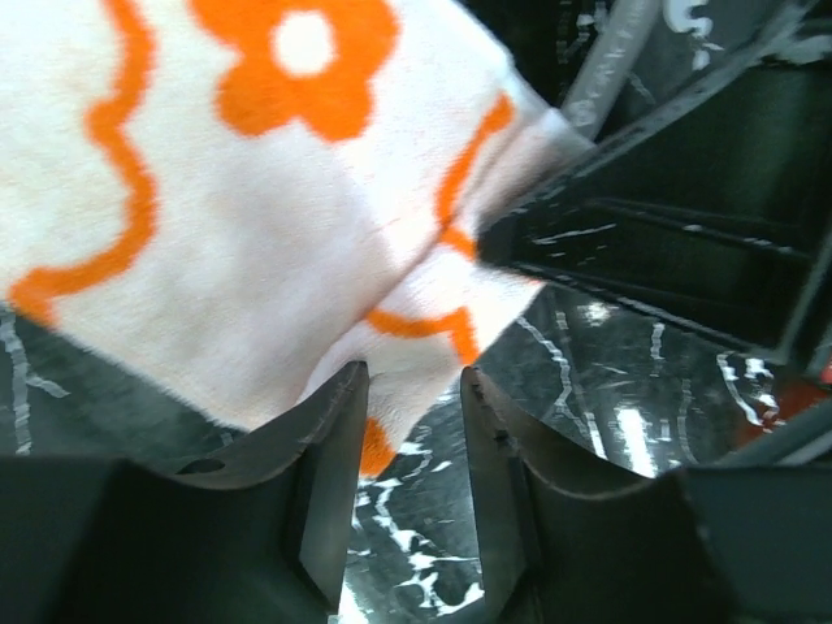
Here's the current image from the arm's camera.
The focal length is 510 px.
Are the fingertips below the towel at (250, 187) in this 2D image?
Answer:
yes
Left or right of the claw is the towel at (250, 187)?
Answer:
left
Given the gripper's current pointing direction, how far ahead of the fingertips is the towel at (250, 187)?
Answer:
27 millimeters
